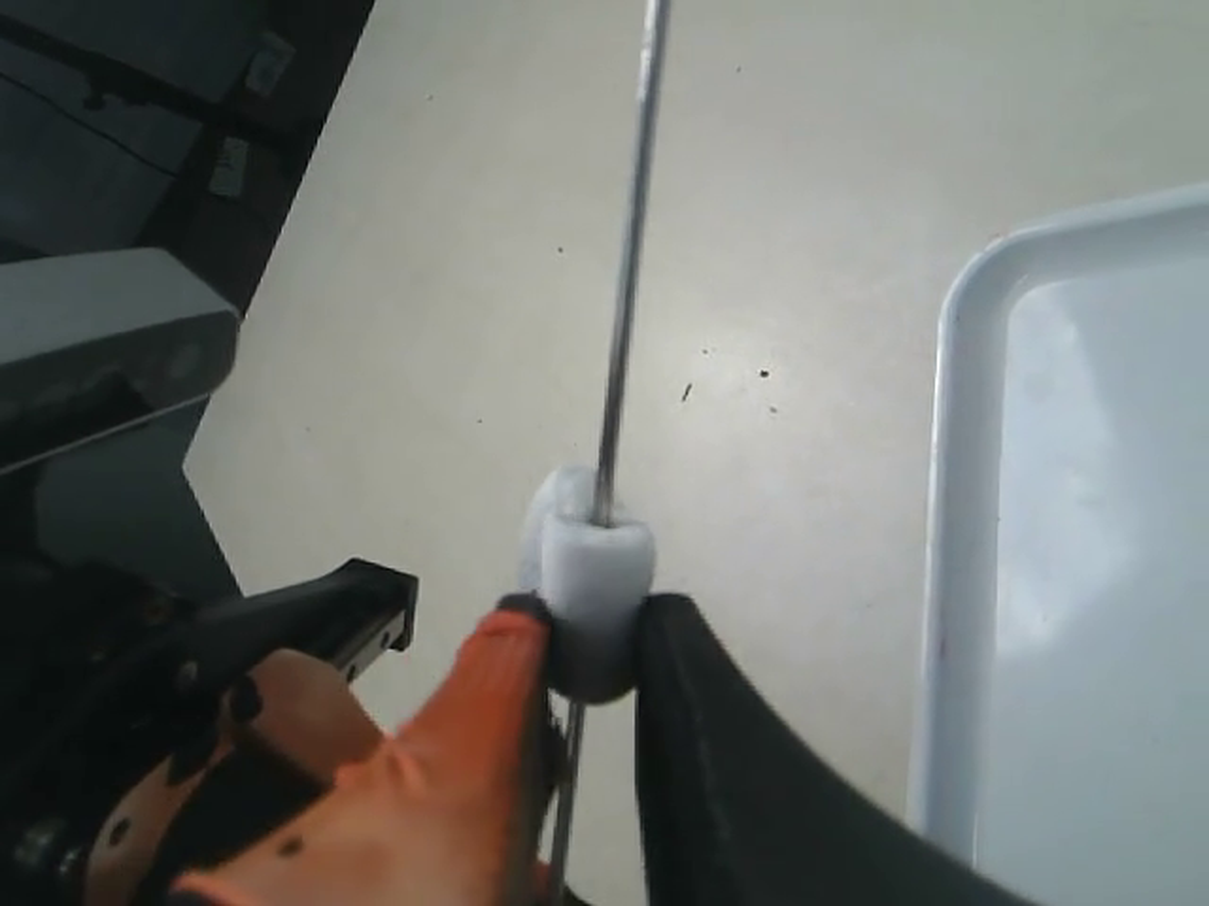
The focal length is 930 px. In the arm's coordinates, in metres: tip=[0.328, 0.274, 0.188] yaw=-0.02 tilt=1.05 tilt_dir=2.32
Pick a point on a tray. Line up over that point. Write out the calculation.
Tray: at (1060, 765)
Spot straight below the gripper: (1175, 699)
Error right in the image: about -0.032 m
Error up in the image: about -0.018 m
Image right, in the arm's axes = (cos(yaw), sin(yaw)) = (cos(-0.02), sin(-0.02)) = (1.000, -0.020)
Image up, in the arm's axes = (-sin(yaw), cos(yaw)) = (0.020, 1.000)
Move = error right * image right + error up * image up = -0.032 * (1.000, -0.020) + (-0.018) * (0.020, 1.000) = (-0.032, -0.017) m
Target = tip + move = (0.328, 0.274) + (-0.032, -0.017) = (0.296, 0.257) m
Distance to move = sqrt((-0.032)^2 + (-0.017)^2) = 0.036 m
Lined up already (within 0.02 m)? 0.036 >= 0.02, so no
